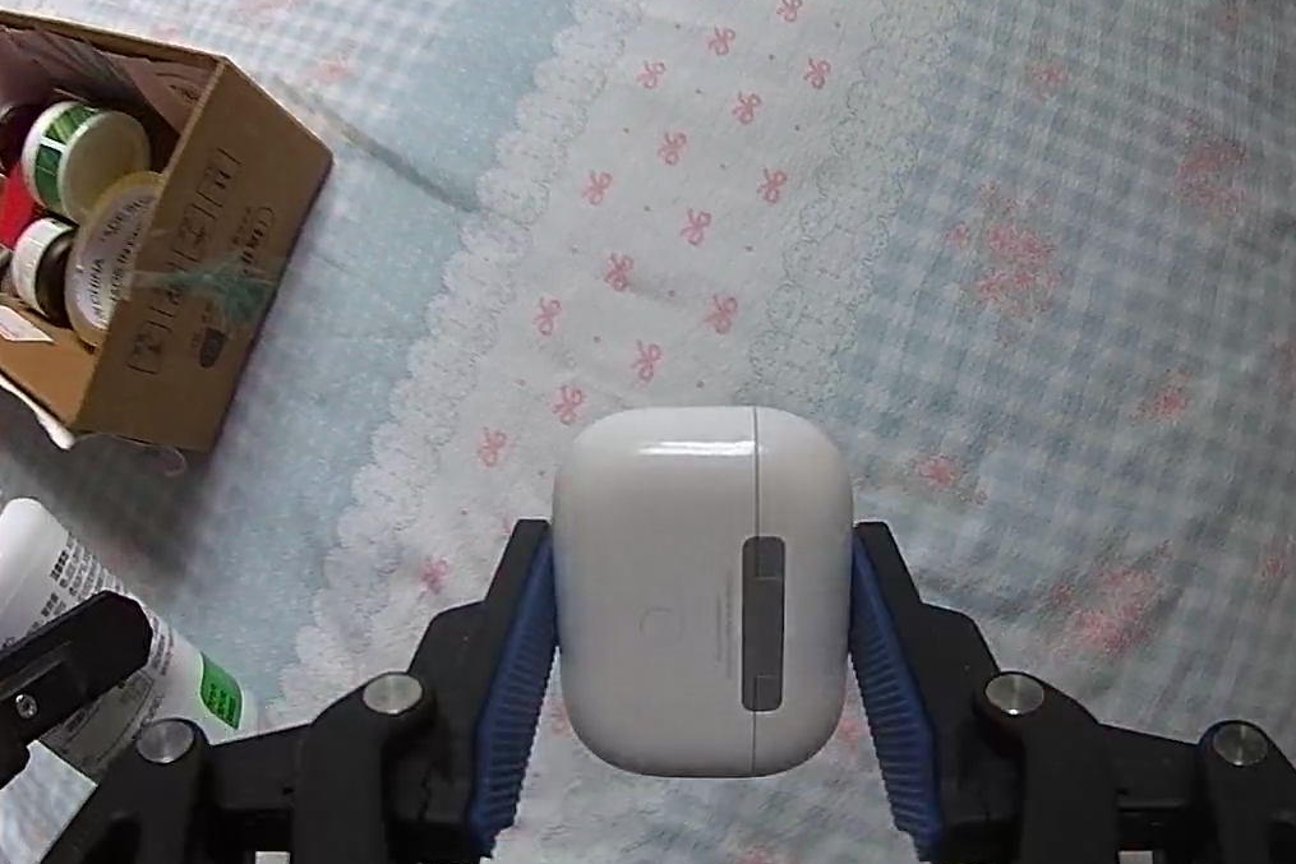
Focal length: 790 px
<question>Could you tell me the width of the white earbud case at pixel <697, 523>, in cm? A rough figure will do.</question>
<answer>I'd say 4cm.</answer>
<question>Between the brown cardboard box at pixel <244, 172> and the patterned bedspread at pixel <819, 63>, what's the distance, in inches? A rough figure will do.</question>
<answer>The distance is about 10in.</answer>
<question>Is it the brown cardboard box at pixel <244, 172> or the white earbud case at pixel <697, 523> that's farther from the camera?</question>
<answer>My answer is the brown cardboard box.</answer>
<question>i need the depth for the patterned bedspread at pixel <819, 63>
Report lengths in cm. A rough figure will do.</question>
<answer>It's roughly 34cm from the lens.</answer>
